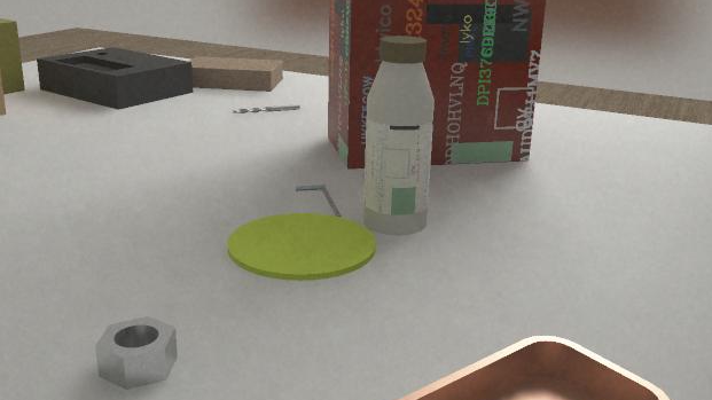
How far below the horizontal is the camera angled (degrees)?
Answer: 21
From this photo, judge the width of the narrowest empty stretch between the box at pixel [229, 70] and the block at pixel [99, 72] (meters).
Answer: 0.009
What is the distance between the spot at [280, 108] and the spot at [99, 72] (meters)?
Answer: 0.195
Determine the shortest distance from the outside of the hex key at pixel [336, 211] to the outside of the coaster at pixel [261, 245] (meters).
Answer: 0.004
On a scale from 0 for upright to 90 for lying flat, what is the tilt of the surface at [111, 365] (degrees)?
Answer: 0
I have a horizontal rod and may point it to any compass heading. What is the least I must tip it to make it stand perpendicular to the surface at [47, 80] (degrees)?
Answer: 0
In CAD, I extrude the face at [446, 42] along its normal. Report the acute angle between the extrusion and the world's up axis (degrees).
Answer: 90
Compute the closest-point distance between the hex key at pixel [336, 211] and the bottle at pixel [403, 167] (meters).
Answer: 0.016
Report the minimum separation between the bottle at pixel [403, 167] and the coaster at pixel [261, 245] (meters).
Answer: 0.006
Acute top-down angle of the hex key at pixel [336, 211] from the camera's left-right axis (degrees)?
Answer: 77
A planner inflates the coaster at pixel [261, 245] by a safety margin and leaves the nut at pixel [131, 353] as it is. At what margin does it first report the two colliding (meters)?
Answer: 0.092
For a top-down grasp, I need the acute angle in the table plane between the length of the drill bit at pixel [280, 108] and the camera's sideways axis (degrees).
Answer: 22
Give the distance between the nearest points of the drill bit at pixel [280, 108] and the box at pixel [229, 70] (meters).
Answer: 0.085
